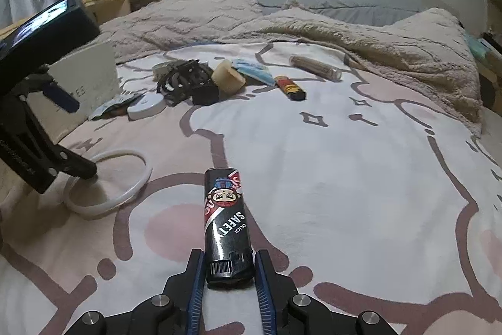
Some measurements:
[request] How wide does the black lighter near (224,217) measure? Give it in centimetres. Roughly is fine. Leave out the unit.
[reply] 2
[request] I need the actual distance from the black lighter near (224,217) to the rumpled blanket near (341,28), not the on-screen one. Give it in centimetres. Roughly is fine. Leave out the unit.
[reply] 52
